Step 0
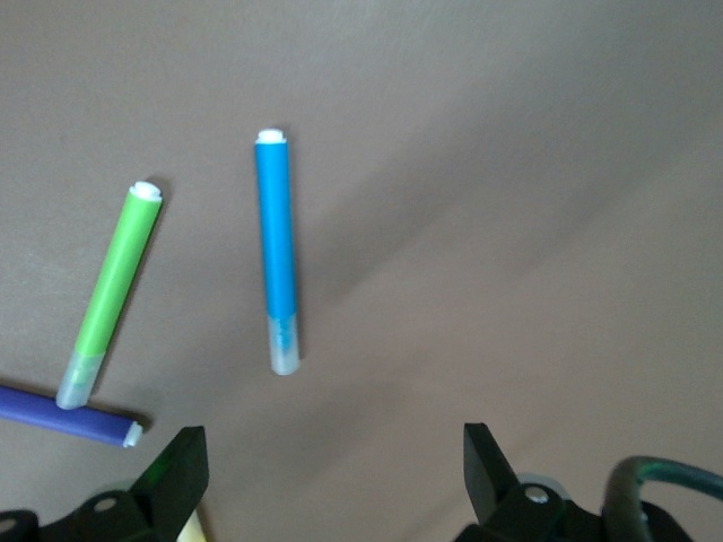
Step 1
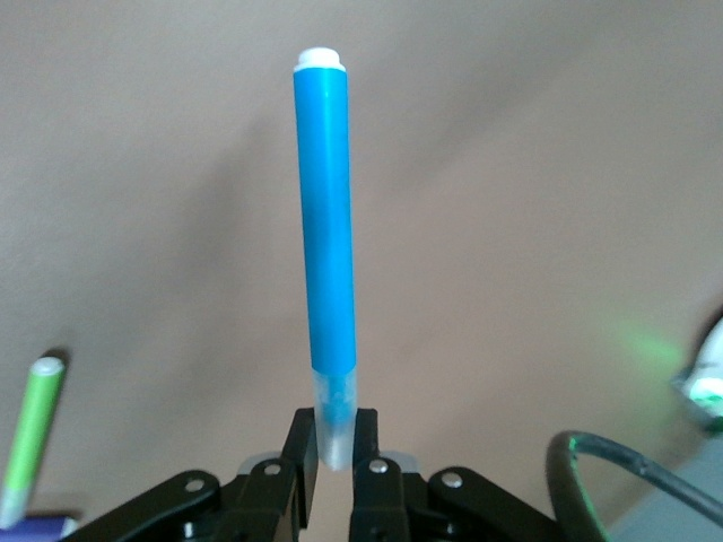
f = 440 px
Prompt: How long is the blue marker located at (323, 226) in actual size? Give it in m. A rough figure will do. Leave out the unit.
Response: 0.14

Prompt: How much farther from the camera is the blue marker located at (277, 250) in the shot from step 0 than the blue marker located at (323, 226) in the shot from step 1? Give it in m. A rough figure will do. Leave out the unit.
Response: 0.10

